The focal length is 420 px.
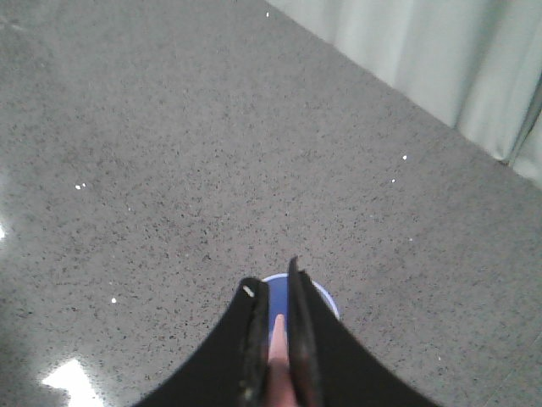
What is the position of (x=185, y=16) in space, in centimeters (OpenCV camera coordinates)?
(-14.7, -31.2, 74.1)

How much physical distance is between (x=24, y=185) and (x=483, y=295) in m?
0.54

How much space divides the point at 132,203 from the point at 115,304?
4.88 inches

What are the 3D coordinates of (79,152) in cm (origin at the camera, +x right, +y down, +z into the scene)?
(-24.3, -5.3, 54.0)

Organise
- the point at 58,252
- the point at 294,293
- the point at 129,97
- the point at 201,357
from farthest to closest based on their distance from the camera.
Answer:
the point at 129,97, the point at 58,252, the point at 294,293, the point at 201,357

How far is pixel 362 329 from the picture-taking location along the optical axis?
427 mm

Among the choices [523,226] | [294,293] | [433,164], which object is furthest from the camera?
[433,164]

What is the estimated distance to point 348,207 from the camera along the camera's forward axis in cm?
51.7

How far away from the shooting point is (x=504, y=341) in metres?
0.43

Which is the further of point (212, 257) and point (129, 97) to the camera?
point (129, 97)

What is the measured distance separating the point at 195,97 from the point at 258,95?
9.5cm

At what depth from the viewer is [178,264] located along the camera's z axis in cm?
45.7

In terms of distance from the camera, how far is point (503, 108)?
0.53 metres

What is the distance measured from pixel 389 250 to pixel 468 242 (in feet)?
0.32

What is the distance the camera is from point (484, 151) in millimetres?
589

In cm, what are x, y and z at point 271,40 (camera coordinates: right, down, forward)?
(0.5, -26.2, 71.6)

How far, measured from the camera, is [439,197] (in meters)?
0.54

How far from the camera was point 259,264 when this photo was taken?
1.517 feet

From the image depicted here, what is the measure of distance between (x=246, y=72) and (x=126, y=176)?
0.853ft

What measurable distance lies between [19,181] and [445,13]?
0.56 m

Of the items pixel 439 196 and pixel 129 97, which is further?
pixel 129 97

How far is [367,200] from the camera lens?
526 millimetres

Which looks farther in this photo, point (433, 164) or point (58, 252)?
point (433, 164)
